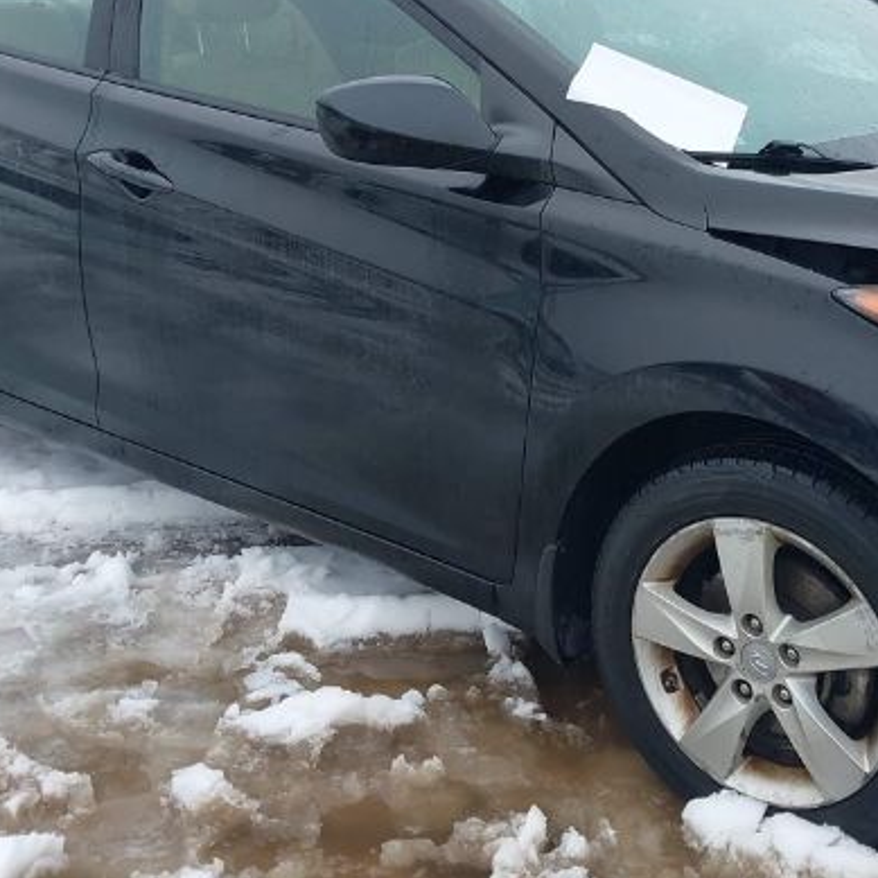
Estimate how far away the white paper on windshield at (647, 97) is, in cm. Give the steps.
Edge pixels: (577, 69), (740, 138)
Actual size ≈ 31.9 cm
Apparent size = √((740 − 577)² + (138 − 69)²) = 177 px
Focal length ≈ 1440 px
Distance = focal length × actual size / apparent size = 1440 × 31.9 / 177 = 259.5 cm
